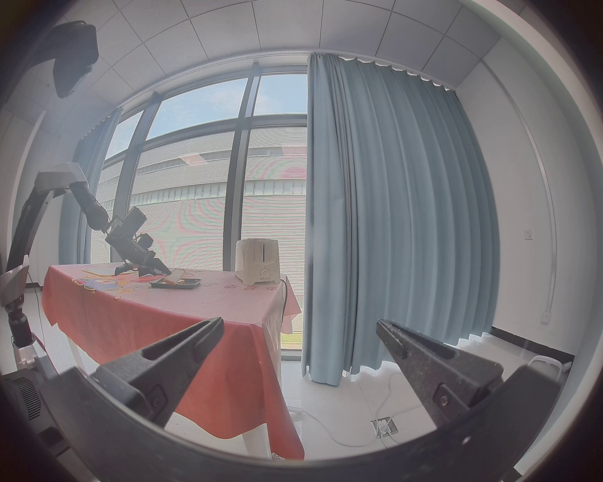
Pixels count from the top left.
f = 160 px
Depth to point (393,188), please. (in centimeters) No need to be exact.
Somewhere near 101 cm.
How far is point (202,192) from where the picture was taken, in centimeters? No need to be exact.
It's 123 cm away.
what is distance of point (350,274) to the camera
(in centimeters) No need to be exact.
Close to 95 cm.
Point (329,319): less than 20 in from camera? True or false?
False
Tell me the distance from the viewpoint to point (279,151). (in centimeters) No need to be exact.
It's 120 cm away.
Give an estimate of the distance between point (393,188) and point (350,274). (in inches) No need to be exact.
Somewhere around 26 in.
